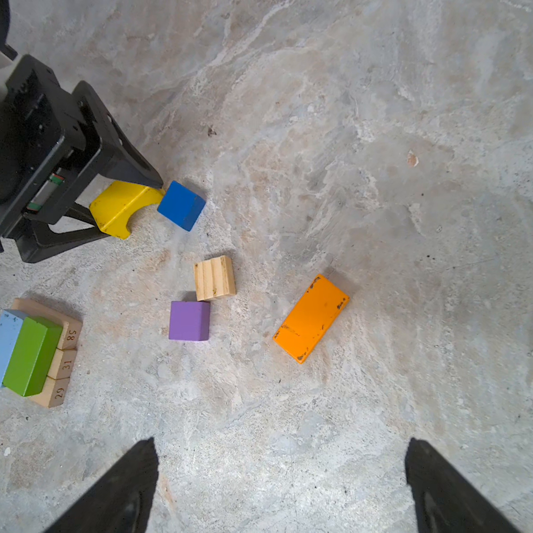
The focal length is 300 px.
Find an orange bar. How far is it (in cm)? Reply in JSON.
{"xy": [323, 302], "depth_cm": 21.8}
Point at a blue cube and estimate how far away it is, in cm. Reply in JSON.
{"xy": [180, 206], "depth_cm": 25.6}
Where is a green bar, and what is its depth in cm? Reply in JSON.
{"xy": [38, 337], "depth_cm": 26.1}
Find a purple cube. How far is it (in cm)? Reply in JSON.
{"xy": [189, 313], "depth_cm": 24.4}
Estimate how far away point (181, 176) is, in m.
0.277
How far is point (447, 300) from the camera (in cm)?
21.0
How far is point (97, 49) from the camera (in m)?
0.322
